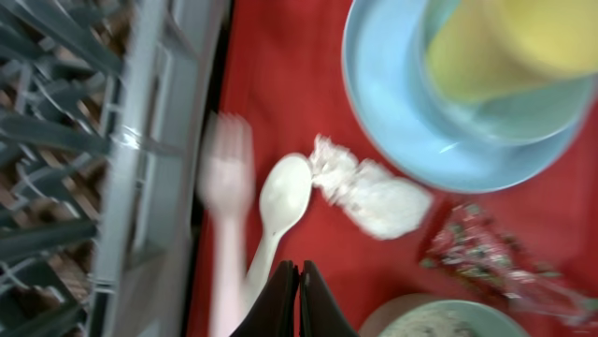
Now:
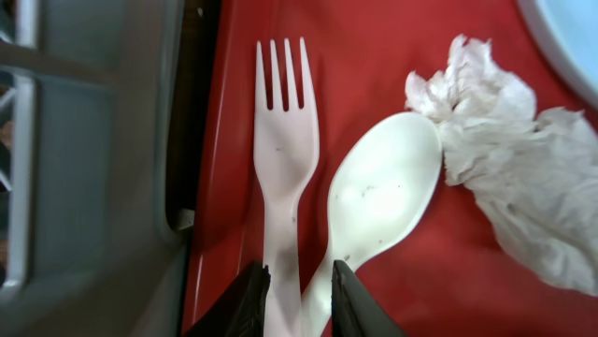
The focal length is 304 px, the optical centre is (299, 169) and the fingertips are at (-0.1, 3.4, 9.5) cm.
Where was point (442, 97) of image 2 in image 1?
[316, 164]
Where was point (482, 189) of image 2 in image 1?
[342, 204]
